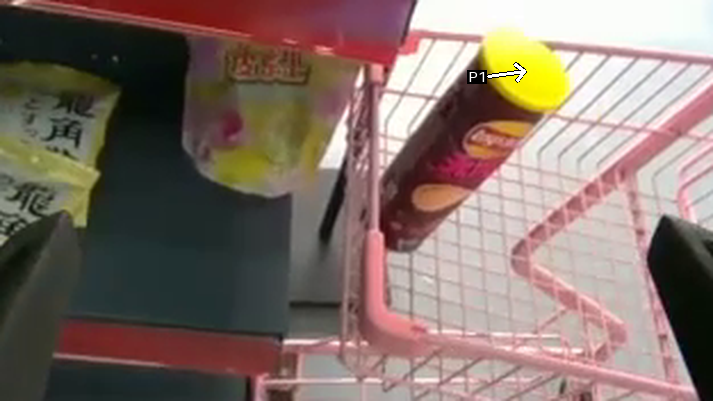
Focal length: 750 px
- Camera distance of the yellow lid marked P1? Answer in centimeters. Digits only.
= 49
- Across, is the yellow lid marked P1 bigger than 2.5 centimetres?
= Yep
